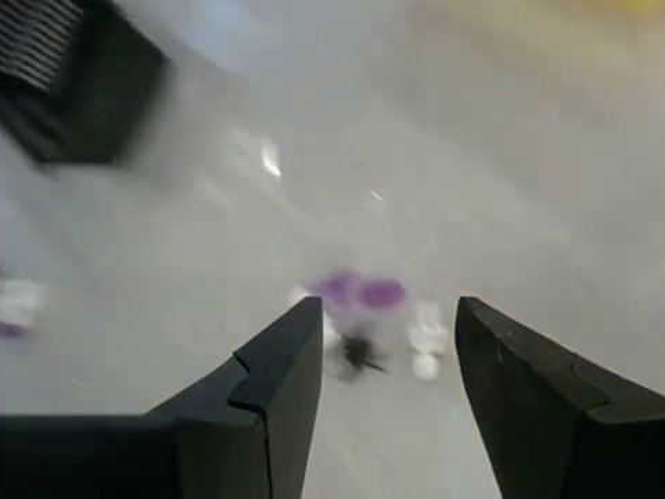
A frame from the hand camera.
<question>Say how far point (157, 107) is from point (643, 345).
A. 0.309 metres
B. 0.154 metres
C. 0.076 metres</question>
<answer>A</answer>
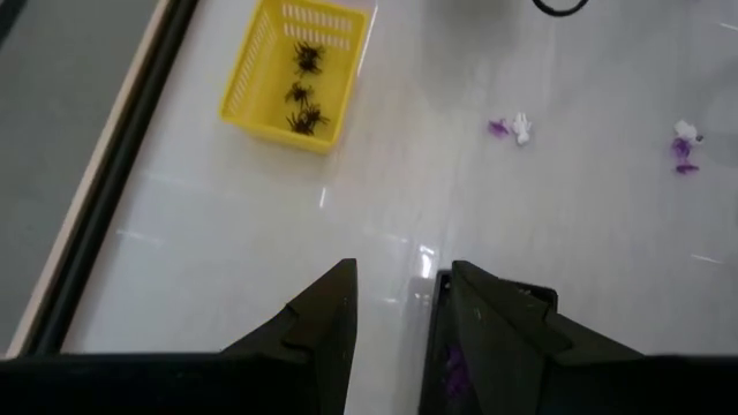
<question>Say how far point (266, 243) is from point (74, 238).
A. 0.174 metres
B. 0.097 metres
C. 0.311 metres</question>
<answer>A</answer>
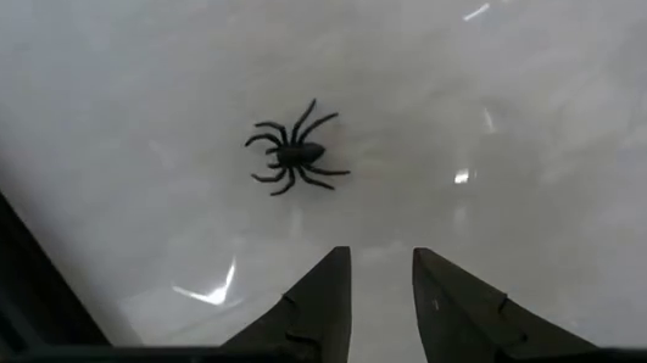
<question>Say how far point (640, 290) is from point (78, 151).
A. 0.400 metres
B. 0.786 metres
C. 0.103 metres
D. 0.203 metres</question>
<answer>D</answer>
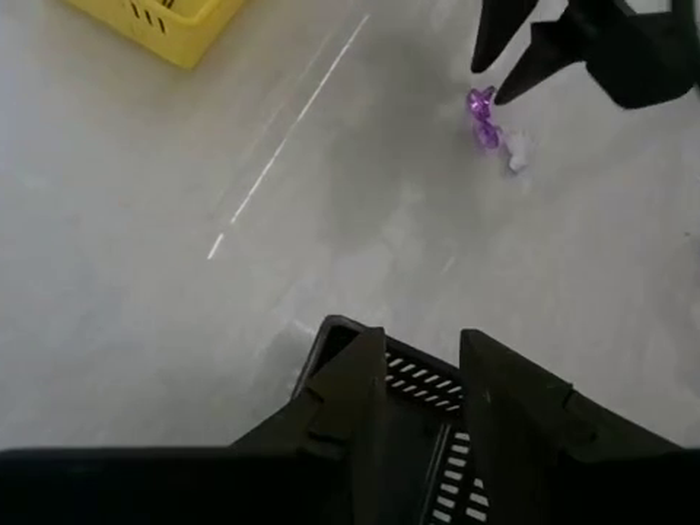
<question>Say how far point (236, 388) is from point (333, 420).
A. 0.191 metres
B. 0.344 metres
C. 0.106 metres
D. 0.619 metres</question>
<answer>A</answer>
